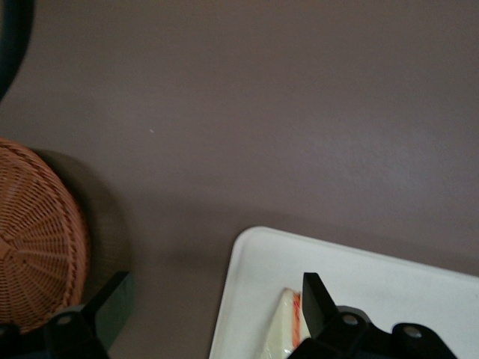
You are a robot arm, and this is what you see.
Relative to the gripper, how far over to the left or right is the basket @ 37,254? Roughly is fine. left by 10 inches
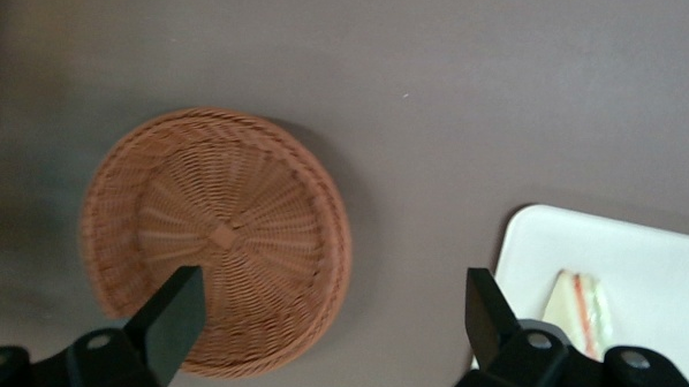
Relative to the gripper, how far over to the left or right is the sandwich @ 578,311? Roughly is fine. right by 10 inches
